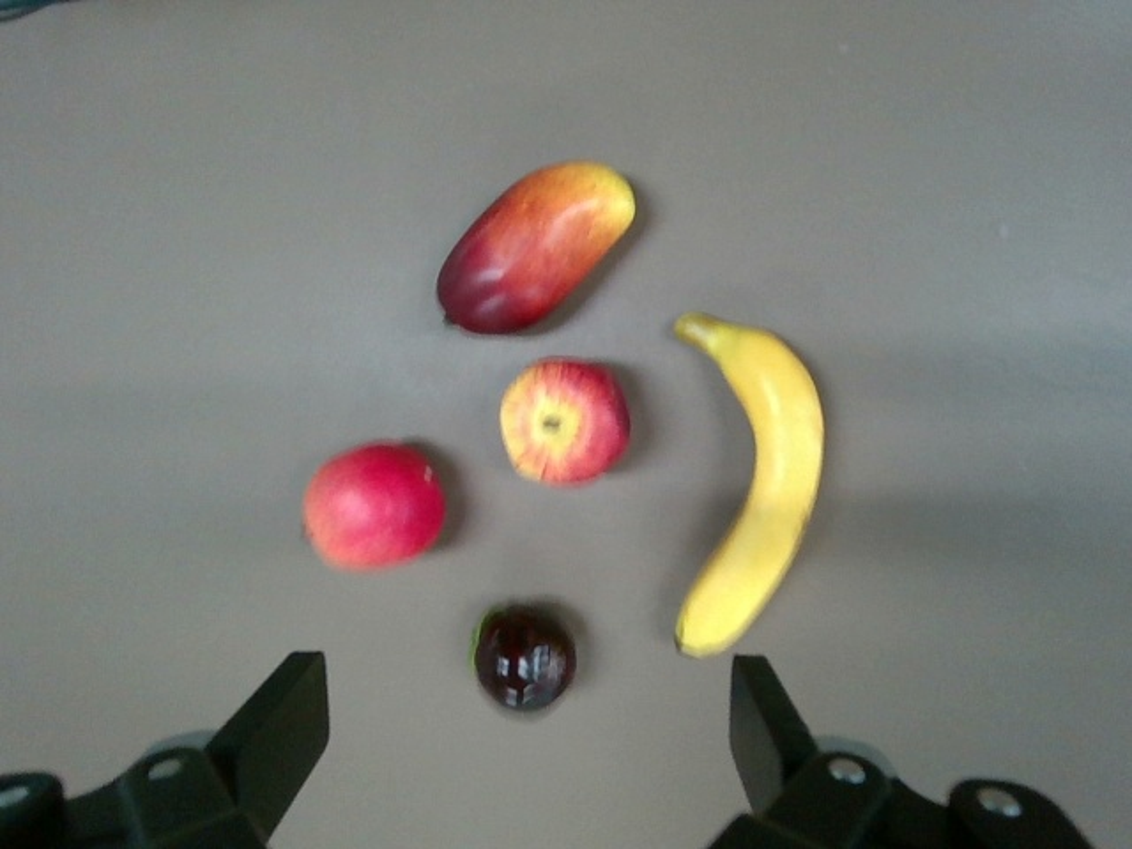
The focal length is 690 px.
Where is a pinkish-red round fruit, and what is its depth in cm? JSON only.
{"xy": [375, 496], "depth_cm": 37.9}
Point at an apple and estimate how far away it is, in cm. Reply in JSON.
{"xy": [563, 411], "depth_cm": 35.2}
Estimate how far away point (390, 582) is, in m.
0.45
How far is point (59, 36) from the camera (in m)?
0.46
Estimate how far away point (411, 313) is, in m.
0.43
